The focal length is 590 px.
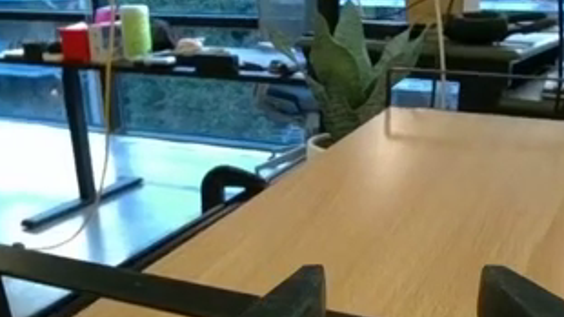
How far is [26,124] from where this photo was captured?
440.9 cm

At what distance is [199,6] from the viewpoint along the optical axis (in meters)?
3.579

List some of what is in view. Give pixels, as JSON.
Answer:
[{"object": "board", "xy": [493, 223]}]

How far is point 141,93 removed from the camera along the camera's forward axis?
12.072 feet

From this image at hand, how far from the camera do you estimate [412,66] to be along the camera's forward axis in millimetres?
657

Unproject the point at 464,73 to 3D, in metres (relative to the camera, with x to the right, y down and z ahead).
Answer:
(0.313, -0.144, 0.982)

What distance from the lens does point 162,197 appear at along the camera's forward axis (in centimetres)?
300.2

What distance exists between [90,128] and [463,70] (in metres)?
2.767

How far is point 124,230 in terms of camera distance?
2659mm

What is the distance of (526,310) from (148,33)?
2468mm

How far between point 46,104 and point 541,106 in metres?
3.794

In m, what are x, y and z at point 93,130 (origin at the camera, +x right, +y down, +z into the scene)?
(-1.030, -0.151, 3.427)

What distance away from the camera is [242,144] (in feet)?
11.445

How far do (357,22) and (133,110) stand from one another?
125.04 inches

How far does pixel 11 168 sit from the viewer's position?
3.561 meters
